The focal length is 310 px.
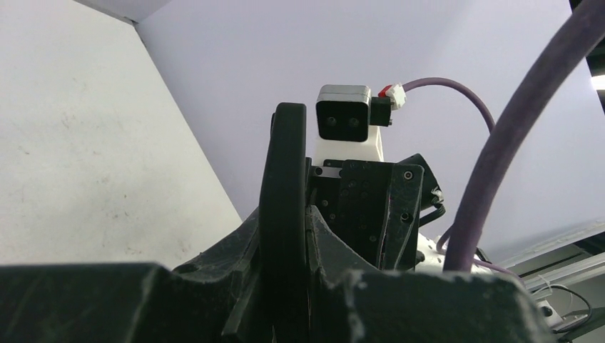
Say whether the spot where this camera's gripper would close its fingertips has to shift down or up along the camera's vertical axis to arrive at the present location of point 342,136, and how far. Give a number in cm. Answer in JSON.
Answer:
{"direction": "up", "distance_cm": 4.9}

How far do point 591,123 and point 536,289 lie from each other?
16.54 inches

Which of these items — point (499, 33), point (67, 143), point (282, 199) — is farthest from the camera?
point (499, 33)

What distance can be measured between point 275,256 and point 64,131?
0.456m

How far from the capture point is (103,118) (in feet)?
1.594

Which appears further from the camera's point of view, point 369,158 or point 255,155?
point 255,155

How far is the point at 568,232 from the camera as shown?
2.593 ft

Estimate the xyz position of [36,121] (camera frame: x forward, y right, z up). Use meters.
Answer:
(0.375, -0.326, 0.066)

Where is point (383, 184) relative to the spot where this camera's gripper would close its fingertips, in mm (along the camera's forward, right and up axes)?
(87, 68, 10)

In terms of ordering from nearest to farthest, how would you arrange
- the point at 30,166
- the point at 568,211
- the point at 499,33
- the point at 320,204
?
the point at 320,204 → the point at 30,166 → the point at 499,33 → the point at 568,211

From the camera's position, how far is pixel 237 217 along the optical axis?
0.768m

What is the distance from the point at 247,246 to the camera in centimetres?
9.1

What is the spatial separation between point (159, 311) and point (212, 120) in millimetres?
801

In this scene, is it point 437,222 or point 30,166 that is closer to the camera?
point 30,166

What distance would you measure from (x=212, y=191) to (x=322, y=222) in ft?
2.073

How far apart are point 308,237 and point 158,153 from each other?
0.554m

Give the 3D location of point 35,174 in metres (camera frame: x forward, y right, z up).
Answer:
(0.345, -0.300, 0.001)

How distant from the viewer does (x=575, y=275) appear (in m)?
0.738

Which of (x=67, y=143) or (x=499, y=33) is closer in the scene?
(x=67, y=143)

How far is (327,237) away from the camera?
0.325ft

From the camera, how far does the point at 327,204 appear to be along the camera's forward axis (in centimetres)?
25.3

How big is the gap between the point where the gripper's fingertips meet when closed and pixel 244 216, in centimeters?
70.3

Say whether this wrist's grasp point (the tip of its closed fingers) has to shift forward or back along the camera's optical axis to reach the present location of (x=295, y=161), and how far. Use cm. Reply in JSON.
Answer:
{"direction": "back", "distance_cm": 5.4}

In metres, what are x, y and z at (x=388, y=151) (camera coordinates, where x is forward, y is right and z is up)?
(0.763, 0.217, 0.058)

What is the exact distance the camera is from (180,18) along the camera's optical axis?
2.476ft

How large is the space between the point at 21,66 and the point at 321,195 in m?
0.430

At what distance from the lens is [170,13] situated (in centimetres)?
75.5
